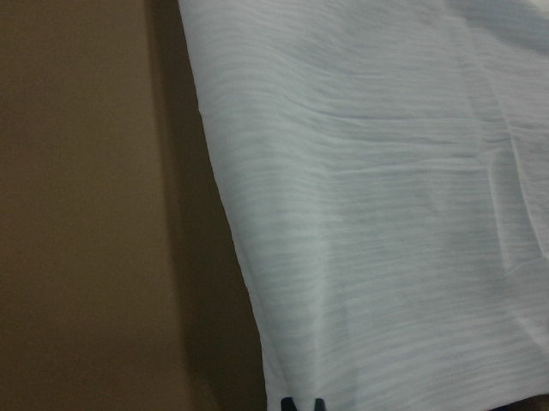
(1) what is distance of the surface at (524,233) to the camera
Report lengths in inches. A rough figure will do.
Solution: 9 in
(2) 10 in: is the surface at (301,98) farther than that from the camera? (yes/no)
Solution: no
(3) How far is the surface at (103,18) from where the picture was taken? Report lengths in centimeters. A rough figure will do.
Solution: 19 cm
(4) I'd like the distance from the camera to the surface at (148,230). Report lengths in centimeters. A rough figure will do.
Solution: 17 cm
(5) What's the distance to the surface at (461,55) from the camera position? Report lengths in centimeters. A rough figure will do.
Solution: 25 cm
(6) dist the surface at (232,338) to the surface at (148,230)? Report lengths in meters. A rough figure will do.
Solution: 0.06 m
